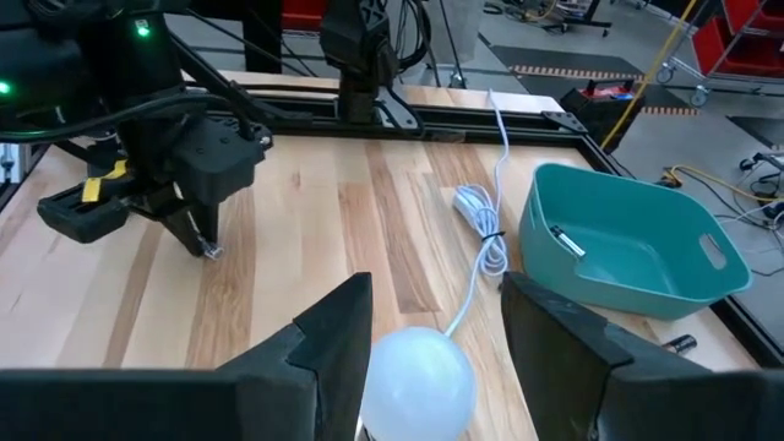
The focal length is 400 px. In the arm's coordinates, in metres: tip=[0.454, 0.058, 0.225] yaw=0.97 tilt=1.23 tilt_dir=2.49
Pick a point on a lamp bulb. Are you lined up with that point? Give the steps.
Lamp bulb: at (417, 380)
Spot straight below the gripper: (390, 430)
Gap right in the image ≈ 0.010 m
Gap up in the image ≈ 0.016 m
Image right, in the arm's axes = (cos(yaw), sin(yaw)) = (cos(0.97), sin(0.97)) = (0.565, 0.825)
Image up, in the arm's axes = (-sin(yaw), cos(yaw)) = (-0.825, 0.565)
Move = gap right × image right + gap up × image up = 0.010 × (0.565, 0.825) + 0.016 × (-0.825, 0.565) = (-0.008, 0.017) m
New position = tip + move = (0.454, 0.058) + (-0.008, 0.017) = (0.446, 0.075) m
Length of the move = √((-0.008)² + 0.017²) = 0.019 m
Lined up (within 0.02 m)? 0.019 < 0.02, so yes
